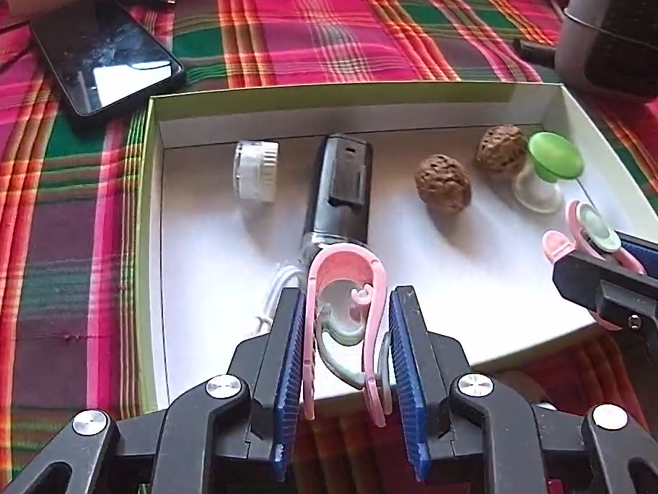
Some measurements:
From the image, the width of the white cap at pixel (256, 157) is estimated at 19 millimeters.
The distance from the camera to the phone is 252 millimeters.
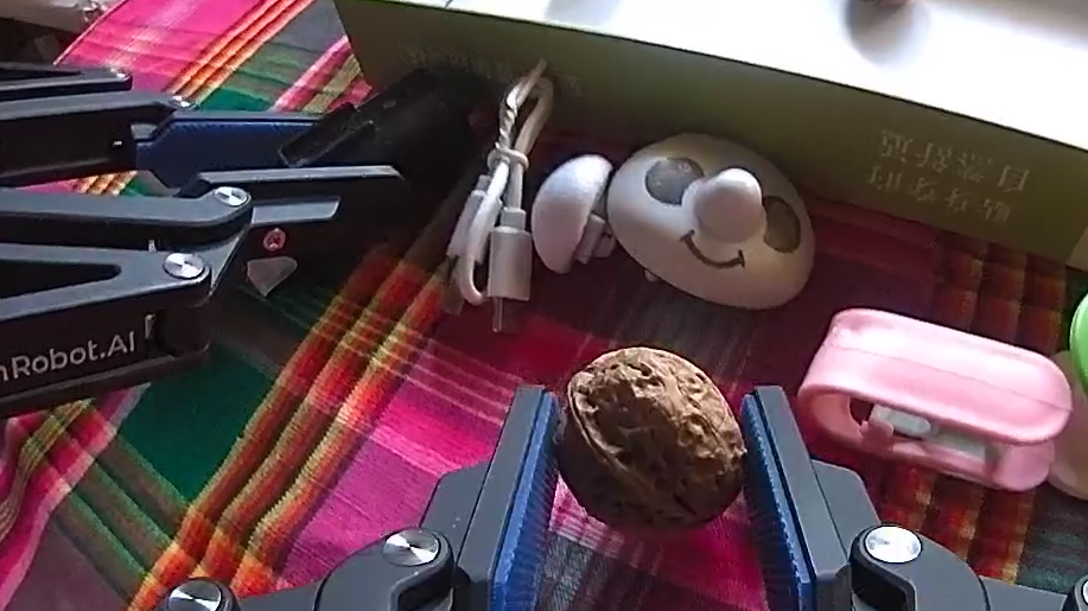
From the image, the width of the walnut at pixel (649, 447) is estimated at 27 millimeters.
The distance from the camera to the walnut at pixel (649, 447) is 104 millimeters.
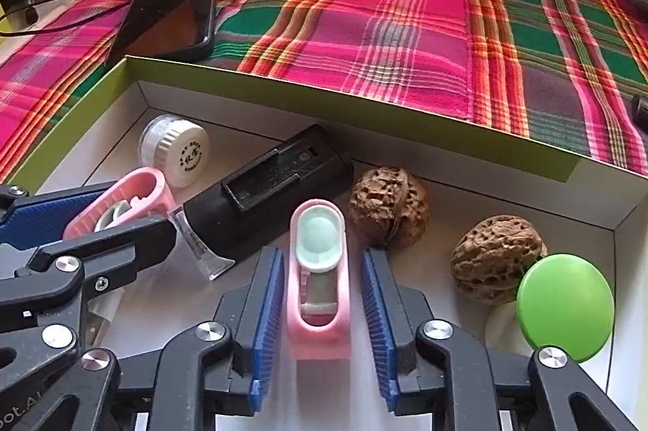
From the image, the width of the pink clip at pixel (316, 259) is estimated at 17 millimeters.
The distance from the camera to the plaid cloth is 224 millimeters.
